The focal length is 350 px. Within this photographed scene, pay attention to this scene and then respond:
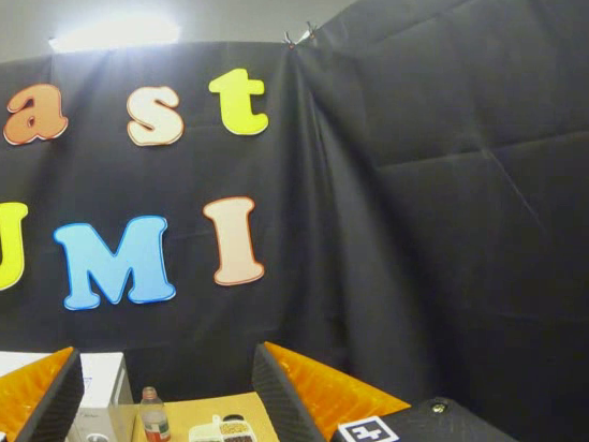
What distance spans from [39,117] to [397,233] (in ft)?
3.779

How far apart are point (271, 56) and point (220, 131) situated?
1.582ft

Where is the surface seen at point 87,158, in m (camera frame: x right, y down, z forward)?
(-0.618, -0.222, 0.878)

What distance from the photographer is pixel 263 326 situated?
99.8cm

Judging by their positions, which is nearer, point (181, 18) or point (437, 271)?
point (437, 271)

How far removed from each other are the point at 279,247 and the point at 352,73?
662 millimetres

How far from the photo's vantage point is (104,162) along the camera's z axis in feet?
2.943

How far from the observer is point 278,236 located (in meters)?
1.064

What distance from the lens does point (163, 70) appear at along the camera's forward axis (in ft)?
3.393

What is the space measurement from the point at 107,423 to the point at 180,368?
445mm

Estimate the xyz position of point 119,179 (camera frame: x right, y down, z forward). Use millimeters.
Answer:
(-514, -142, 908)

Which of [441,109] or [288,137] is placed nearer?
[441,109]

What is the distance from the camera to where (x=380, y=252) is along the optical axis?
89.8cm

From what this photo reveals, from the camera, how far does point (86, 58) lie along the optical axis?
91.3 centimetres

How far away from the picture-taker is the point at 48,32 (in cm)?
193.3

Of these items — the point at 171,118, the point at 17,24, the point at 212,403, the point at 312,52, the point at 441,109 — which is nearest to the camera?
the point at 441,109

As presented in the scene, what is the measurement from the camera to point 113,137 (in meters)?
0.920
